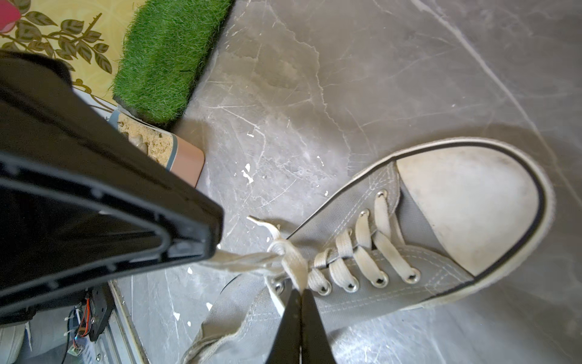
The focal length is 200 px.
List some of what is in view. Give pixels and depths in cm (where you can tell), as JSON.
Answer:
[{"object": "laces", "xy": [364, 228]}, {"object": "sneaker", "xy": [387, 302], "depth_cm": 11.8}]

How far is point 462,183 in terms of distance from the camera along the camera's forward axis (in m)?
0.109

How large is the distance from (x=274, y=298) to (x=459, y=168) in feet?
0.424

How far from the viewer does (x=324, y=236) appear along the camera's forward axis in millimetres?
157

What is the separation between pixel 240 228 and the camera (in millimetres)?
239

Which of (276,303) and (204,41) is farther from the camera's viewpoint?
(204,41)

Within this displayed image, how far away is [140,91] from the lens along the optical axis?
1.332 ft

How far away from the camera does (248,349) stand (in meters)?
0.145

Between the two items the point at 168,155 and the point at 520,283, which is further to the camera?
the point at 168,155

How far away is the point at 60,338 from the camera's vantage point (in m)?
0.332

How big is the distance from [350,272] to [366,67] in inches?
6.78

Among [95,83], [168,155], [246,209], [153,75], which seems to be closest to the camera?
[246,209]

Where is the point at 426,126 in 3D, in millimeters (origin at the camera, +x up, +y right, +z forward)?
(41, 102, 161)

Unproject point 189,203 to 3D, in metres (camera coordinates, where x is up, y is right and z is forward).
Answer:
(-0.006, -0.034, 0.065)

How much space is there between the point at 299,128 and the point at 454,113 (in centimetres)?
13.4

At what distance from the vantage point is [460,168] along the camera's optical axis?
0.111 m

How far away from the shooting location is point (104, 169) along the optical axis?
0.056 m

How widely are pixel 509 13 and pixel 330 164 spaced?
163mm
